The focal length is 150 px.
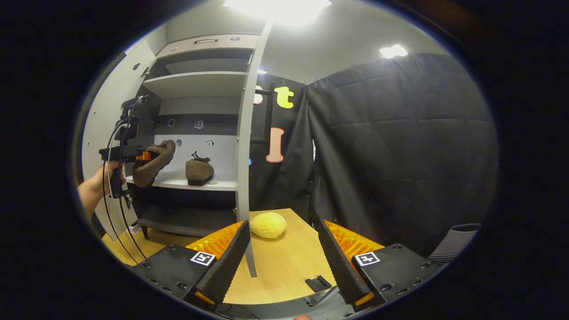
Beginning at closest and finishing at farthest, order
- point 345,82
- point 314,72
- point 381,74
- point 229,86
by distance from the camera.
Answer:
point 229,86
point 381,74
point 345,82
point 314,72

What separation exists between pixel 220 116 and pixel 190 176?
1.350 feet

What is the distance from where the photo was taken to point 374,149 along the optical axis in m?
0.700

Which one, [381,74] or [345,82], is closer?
[381,74]

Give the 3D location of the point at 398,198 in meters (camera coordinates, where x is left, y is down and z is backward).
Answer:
(-0.632, 0.226, -0.581)

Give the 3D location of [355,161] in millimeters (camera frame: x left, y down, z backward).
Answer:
(-453, -12, -826)

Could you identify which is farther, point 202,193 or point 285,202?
point 285,202

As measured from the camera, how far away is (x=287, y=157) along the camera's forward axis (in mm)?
1172

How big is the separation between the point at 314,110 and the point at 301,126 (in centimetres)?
20.3

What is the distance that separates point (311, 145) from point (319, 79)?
73.1 centimetres

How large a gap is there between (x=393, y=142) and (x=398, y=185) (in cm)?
26.4

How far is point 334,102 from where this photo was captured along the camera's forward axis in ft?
3.138

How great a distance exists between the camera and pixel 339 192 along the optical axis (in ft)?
2.976

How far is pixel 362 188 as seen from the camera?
0.793 meters

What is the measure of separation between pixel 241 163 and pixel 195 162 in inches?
11.21

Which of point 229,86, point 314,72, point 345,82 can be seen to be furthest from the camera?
point 314,72

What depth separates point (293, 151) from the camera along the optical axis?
3.847ft

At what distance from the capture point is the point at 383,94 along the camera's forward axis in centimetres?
60.4

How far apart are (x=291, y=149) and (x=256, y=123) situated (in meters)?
0.373

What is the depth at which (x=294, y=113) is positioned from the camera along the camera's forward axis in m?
1.186

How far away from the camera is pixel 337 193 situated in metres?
0.919

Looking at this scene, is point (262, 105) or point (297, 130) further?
point (297, 130)

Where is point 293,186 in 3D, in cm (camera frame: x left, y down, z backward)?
(-7.5, 22.5, -117.3)
